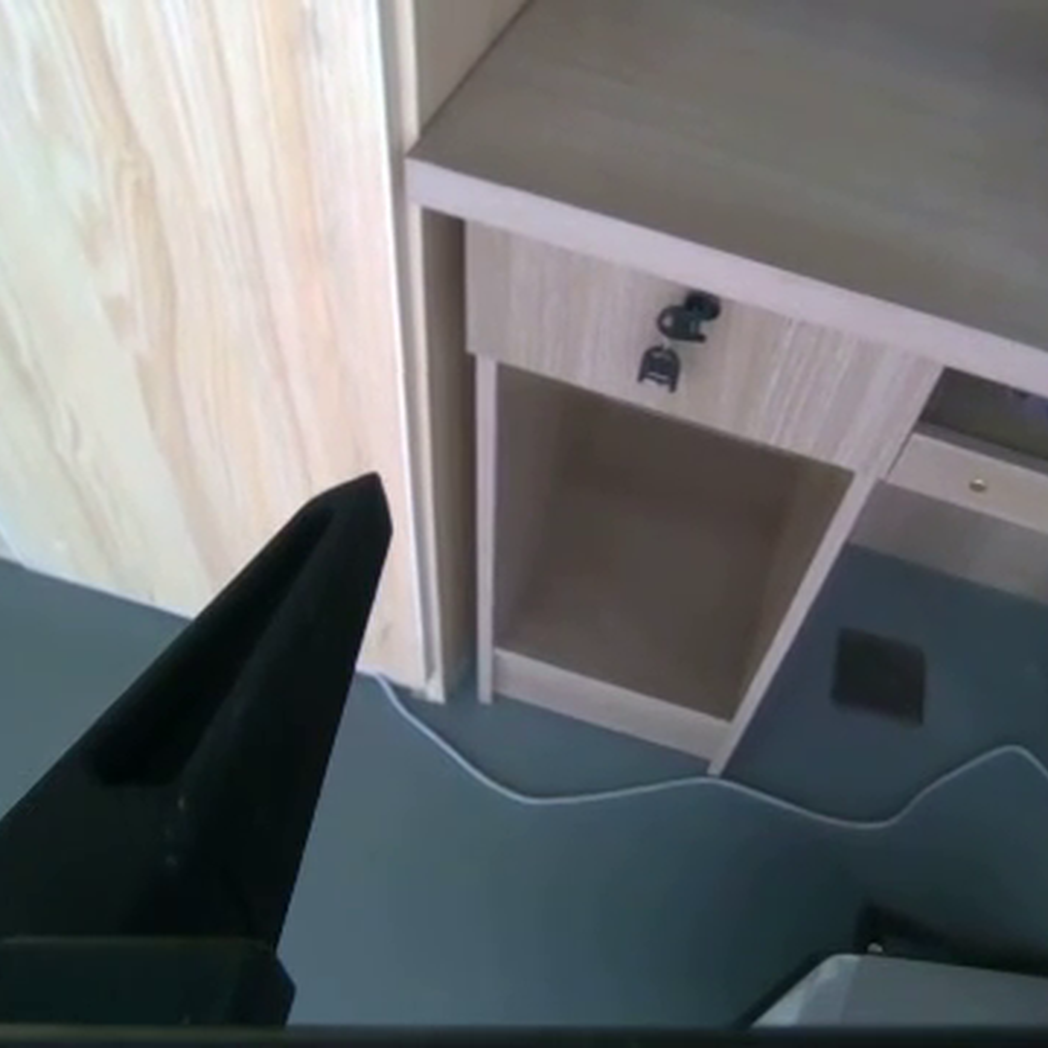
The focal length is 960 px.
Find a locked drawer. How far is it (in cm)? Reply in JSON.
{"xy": [793, 388], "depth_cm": 59.2}
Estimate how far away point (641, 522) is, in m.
1.132
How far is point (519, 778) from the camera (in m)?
1.062
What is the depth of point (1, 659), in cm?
105.7
